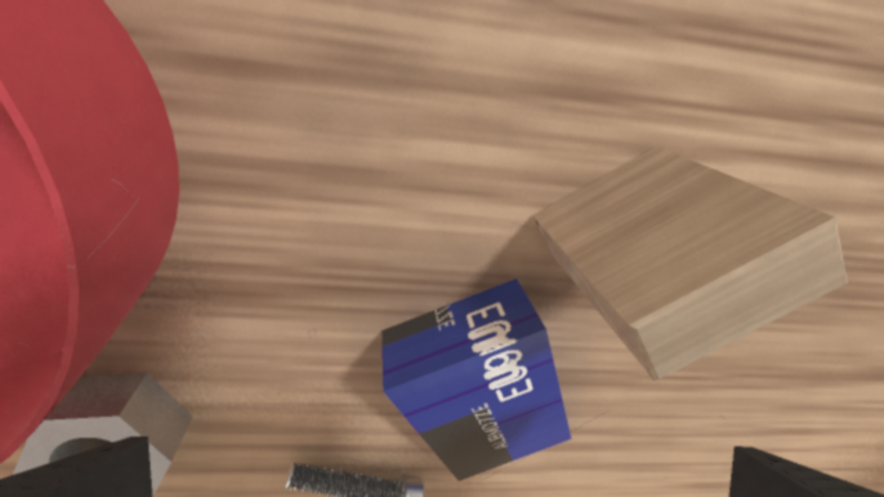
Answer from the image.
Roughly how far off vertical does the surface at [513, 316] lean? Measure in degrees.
0
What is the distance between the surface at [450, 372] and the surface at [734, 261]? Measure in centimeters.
6.4
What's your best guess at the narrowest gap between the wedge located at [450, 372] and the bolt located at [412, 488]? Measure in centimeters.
0.9
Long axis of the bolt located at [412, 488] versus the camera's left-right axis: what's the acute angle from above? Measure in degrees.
22
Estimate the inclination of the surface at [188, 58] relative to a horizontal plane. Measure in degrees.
0
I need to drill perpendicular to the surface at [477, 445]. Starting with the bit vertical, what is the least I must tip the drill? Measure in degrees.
21
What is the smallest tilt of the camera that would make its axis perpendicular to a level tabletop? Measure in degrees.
25
